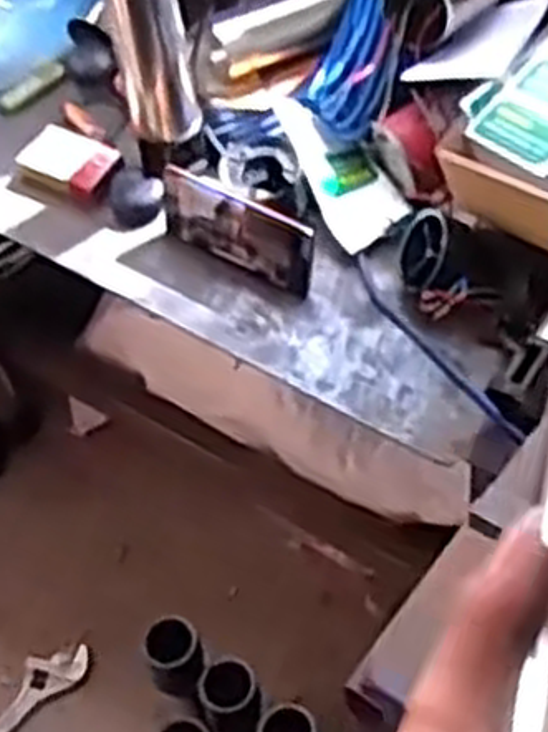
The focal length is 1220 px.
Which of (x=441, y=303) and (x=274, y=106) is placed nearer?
(x=441, y=303)

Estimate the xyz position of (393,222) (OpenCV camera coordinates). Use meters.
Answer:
(0.112, -0.134, 1.143)

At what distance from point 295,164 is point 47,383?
0.789 metres

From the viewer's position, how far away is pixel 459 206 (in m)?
1.088

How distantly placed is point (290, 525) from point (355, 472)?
251 millimetres

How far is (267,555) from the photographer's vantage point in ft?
5.454

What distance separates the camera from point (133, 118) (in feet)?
4.008

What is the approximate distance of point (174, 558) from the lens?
1.684 metres

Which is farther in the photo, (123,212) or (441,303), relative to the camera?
(123,212)

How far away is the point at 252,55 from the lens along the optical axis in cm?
123.4

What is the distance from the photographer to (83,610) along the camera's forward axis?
1.677 metres

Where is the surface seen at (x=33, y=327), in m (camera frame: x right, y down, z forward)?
(-0.351, -0.056, 1.825)

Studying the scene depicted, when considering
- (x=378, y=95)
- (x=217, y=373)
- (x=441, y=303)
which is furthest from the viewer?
(x=217, y=373)

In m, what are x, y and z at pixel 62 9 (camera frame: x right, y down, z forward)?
(-0.224, -0.379, 1.333)

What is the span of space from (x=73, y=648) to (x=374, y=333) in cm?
75.2

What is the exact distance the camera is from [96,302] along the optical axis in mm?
1769

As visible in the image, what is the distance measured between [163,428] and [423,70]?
2.450 feet

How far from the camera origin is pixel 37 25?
132.6 centimetres

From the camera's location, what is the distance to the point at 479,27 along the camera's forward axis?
3.904 ft

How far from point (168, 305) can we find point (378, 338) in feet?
0.659

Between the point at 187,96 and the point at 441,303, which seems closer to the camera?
the point at 441,303

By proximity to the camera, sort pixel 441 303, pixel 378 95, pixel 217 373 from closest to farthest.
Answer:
pixel 441 303, pixel 378 95, pixel 217 373

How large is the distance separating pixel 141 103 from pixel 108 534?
724 millimetres
